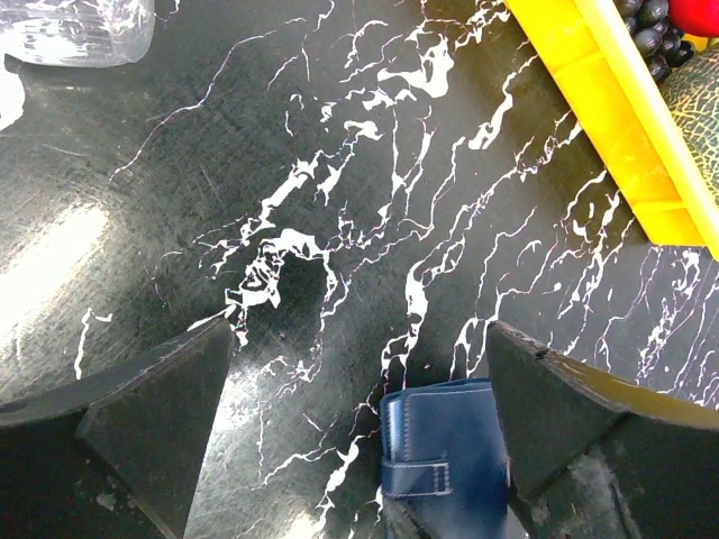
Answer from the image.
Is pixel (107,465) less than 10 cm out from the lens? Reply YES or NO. YES
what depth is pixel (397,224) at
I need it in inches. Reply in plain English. From the viewpoint of this photo, pixel (397,224) is 10.3 in away.
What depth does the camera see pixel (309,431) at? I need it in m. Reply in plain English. The depth of pixel (309,431) is 0.240 m.
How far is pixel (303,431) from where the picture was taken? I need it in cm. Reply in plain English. Pixel (303,431) is at a depth of 23.9 cm.
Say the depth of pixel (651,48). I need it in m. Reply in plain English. Seen from the camera, pixel (651,48) lies at a depth of 0.289 m.
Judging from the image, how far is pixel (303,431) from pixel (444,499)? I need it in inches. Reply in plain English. The straight-line distance between pixel (303,431) and pixel (444,499) is 3.5 in.
